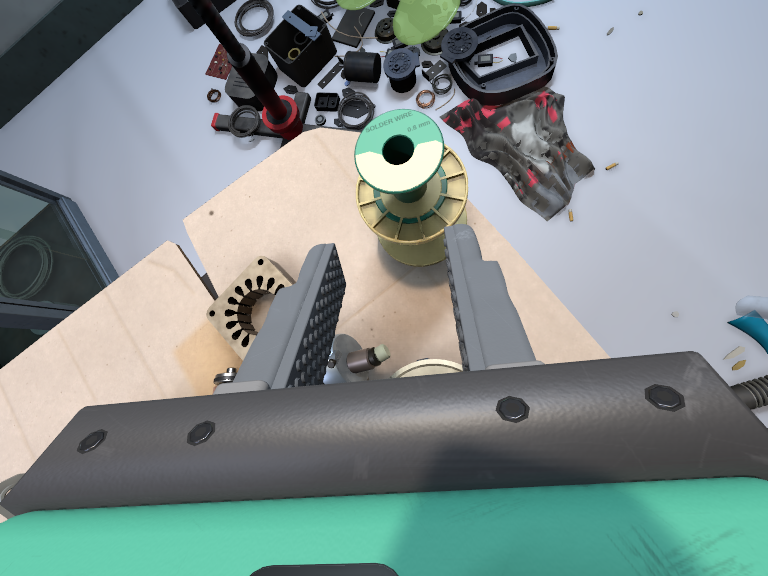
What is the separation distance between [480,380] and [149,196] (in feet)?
4.432

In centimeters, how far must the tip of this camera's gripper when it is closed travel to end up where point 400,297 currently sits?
16.2

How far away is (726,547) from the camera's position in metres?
0.039

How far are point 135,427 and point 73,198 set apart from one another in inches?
59.75

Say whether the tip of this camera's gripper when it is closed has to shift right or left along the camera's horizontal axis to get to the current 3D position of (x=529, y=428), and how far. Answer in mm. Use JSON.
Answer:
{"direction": "right", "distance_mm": 17}

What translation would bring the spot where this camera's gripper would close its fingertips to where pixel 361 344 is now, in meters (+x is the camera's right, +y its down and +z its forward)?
(-0.021, 0.058, 0.160)

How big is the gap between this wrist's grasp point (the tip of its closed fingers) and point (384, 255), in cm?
17.0

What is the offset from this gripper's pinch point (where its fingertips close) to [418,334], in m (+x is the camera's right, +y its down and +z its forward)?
(0.024, 0.049, 0.153)

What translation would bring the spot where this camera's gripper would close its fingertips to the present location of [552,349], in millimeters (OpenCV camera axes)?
(120, 57, 132)

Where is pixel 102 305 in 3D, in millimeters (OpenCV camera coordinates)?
(-266, 17, 367)

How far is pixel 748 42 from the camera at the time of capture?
90.8 cm

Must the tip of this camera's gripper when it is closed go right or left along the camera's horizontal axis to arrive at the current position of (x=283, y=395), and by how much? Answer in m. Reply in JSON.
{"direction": "left", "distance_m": 0.021}

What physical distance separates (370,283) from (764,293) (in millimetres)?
951

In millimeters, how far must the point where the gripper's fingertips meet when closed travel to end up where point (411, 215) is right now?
104

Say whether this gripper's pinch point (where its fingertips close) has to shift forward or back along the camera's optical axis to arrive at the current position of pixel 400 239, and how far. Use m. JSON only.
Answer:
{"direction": "forward", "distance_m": 0.100}

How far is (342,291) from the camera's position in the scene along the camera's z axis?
15.0 cm

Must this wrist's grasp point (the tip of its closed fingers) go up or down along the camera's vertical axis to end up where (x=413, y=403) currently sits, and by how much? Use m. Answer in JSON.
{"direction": "down", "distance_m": 0.031}

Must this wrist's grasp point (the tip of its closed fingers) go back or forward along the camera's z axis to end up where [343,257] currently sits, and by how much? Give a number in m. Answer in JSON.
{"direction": "forward", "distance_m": 0.176}

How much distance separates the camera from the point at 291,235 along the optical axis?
341 millimetres

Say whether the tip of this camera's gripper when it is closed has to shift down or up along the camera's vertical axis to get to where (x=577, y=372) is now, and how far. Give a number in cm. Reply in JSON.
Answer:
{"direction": "down", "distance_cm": 2.5}
